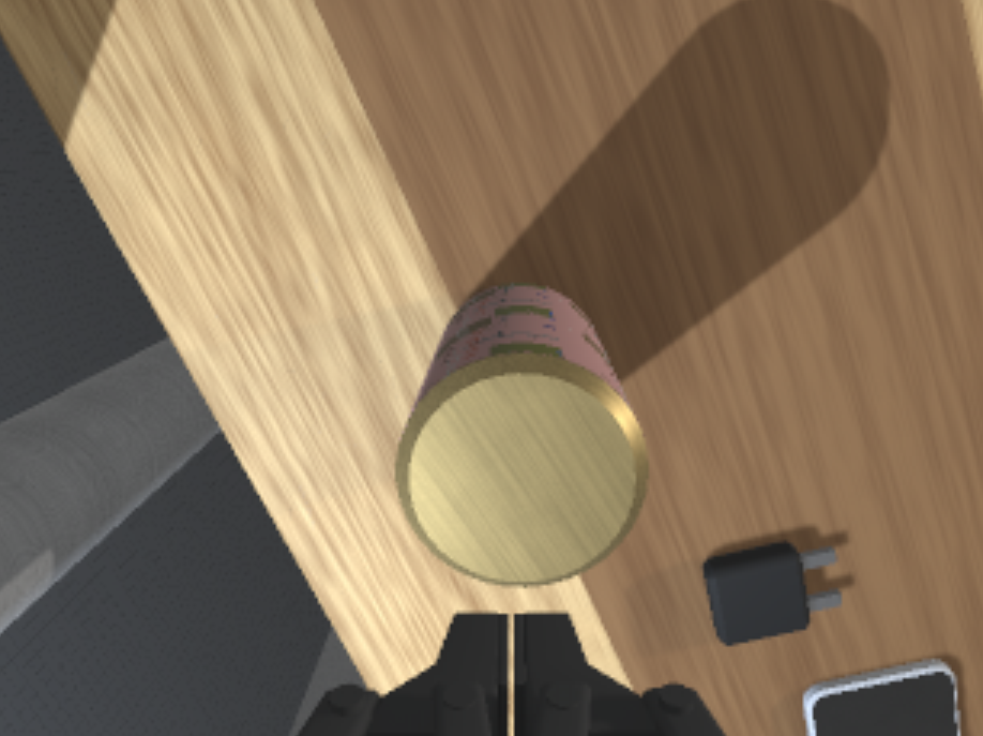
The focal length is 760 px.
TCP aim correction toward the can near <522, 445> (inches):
right 0.1; up 0.4
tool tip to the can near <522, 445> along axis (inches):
2.8
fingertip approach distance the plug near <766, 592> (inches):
6.8
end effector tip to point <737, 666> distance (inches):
10.4
